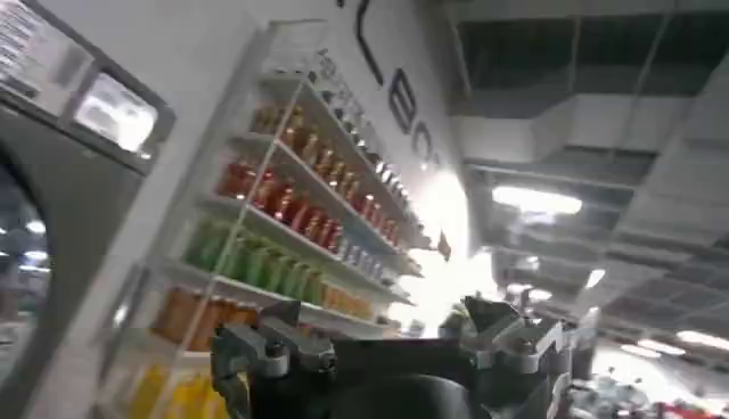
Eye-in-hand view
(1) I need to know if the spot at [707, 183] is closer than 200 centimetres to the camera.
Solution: no
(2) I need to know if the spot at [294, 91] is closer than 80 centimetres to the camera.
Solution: no
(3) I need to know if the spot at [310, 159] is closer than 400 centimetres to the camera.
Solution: yes
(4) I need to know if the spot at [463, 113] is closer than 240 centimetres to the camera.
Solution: no
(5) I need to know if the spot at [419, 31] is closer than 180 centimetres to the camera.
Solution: no
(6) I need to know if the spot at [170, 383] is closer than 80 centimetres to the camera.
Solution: no
